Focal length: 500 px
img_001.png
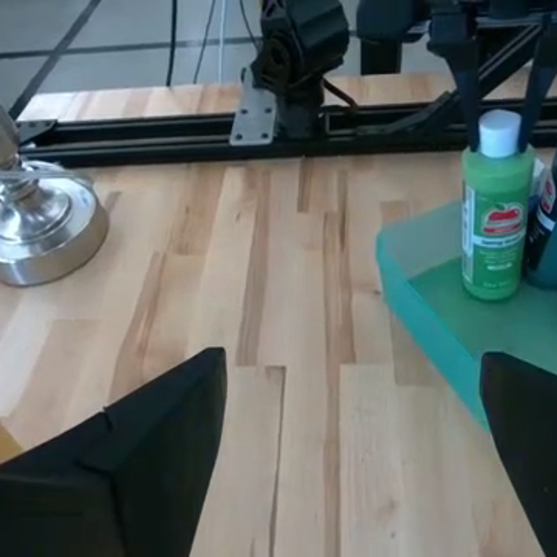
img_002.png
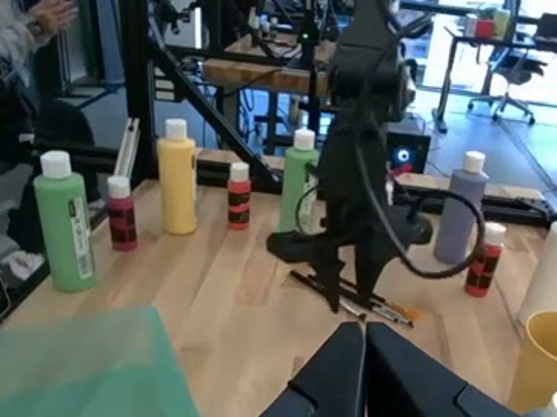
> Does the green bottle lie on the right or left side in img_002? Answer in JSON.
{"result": "left"}
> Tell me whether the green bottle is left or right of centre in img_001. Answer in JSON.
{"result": "right"}
